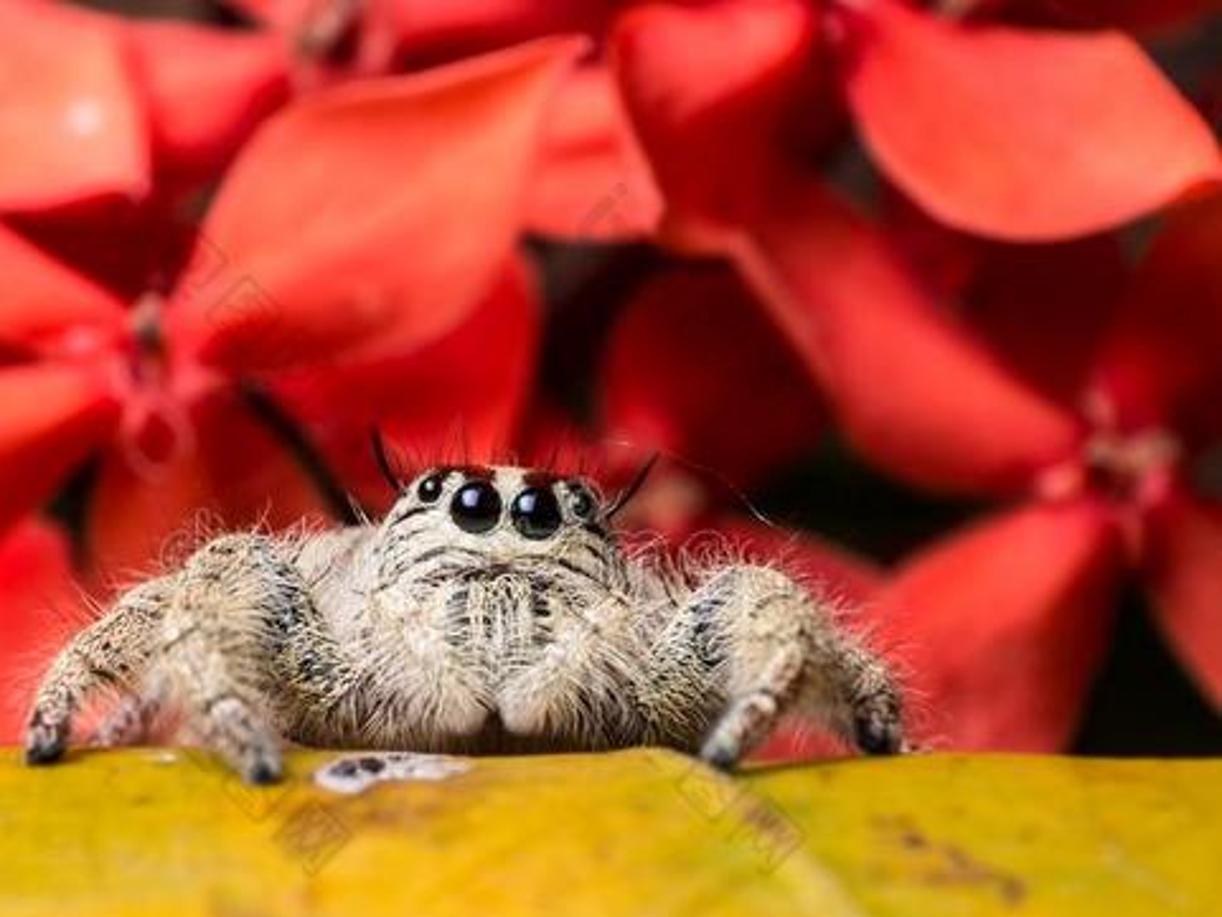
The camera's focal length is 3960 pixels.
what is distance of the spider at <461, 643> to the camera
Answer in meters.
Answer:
The distance from the camera to the spider at <461, 643> comes out to 0.082 m.
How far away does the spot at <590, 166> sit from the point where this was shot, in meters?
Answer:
The photo places the spot at <590, 166> at a depth of 0.104 m.
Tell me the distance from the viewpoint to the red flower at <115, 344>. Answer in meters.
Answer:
The red flower at <115, 344> appears at a camera distance of 0.103 m.
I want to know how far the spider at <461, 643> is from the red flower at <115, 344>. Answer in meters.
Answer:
The vector from the spider at <461, 643> to the red flower at <115, 344> has a length of 0.024 m.
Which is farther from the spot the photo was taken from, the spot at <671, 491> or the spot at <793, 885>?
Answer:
Given the spot at <671, 491> and the spot at <793, 885>, the farther one from the lens is the spot at <671, 491>.
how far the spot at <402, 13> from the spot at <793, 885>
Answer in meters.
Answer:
Taking depth into account, the spot at <402, 13> and the spot at <793, 885> are 0.039 m apart.
